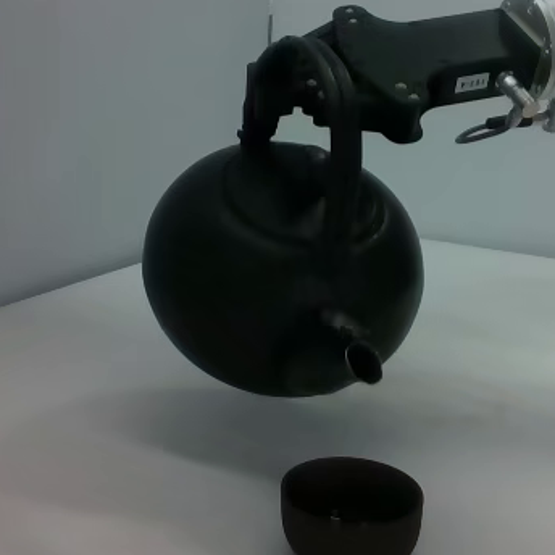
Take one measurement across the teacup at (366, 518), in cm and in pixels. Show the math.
Physical size ~ 4.9 cm
Edges: (283, 518), (421, 518)
Size in the image = 421 - 283 = 138 px
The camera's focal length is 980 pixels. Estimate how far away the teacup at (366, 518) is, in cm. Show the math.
Depth = focal length * physical size / size in the image = 980 * 4.9 / 138 = 34.8 cm
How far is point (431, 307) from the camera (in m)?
0.69
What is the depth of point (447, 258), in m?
0.84
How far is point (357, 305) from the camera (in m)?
0.39
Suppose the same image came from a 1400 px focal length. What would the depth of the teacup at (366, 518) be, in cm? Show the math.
Depth = focal length * physical size / size in the image = 1400 * 4.9 / 138 = 49.7 cm
